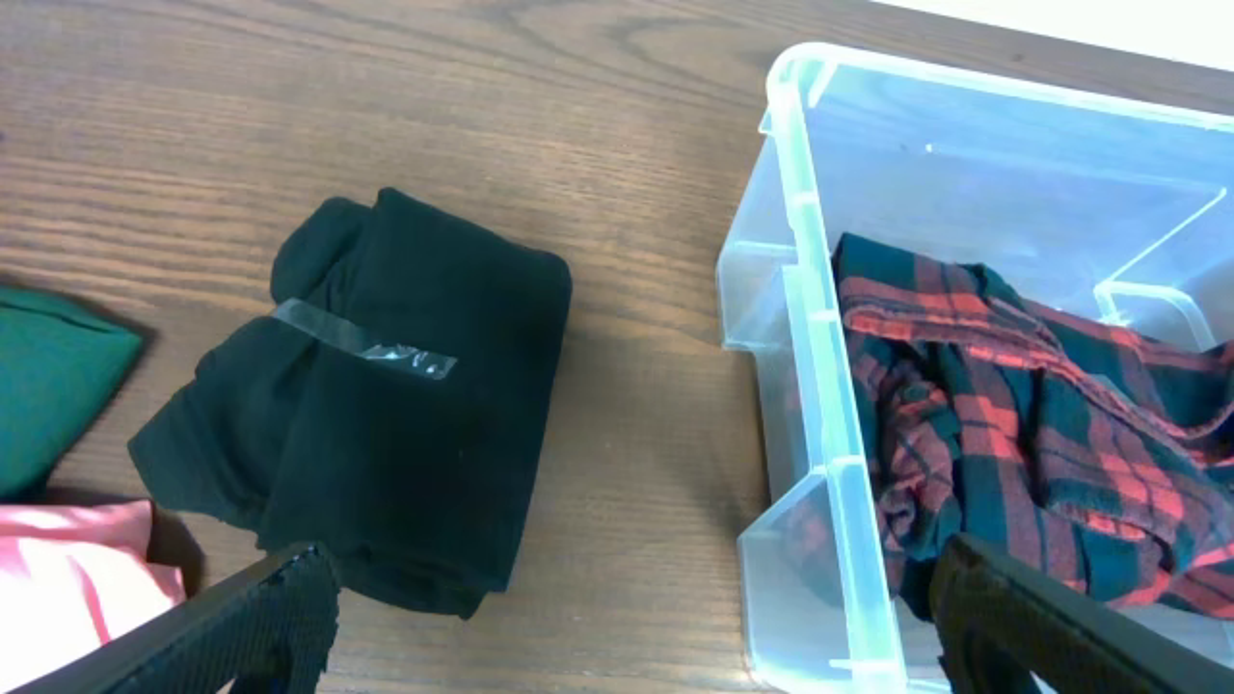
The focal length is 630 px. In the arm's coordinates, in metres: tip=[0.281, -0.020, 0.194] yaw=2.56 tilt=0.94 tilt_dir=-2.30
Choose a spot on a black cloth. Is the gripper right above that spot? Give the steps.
Black cloth: pixel (349, 453)
Spot straight below the gripper: (521, 632)
Error right in the image ≈ -0.074 m
Error up in the image ≈ 0.060 m
Image right, in the arm's axes = (cos(yaw), sin(yaw)) = (cos(2.56), sin(2.56)) = (-0.836, 0.549)
Image up, in the arm's axes = (-sin(yaw), cos(yaw)) = (-0.549, -0.836)
Move = error right × image right + error up × image up = -0.074 × (-0.836, 0.549) + 0.060 × (-0.549, -0.836) = (0.029, -0.091) m
New position = tip + move = (0.281, -0.020) + (0.029, -0.091) = (0.310, -0.111) m
Length of the move = √(0.029² + (-0.091)²) = 0.096 m
Lined up (within 0.02 m)? 0.096 ≥ 0.02, so no
